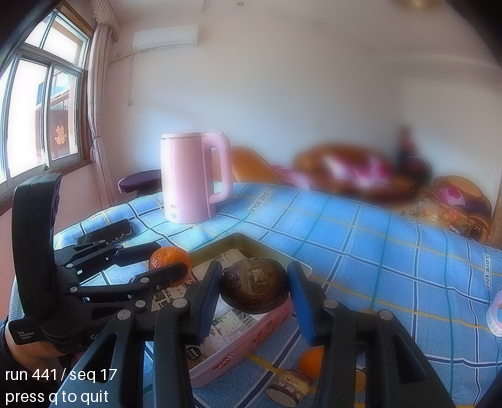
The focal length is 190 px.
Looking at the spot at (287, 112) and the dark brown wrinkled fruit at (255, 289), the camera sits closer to the dark brown wrinkled fruit at (255, 289).
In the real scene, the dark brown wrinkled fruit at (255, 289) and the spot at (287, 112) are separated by 262 cm, point to point.
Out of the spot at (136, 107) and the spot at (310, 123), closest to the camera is the spot at (136, 107).
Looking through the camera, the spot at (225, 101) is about 198 cm away.
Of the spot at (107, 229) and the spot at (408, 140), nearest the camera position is the spot at (107, 229).
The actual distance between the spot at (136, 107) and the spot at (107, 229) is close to 207 cm.
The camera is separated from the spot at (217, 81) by 184 cm.
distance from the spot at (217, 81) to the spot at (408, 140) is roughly 364 cm
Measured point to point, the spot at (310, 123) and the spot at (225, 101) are 123 cm apart.
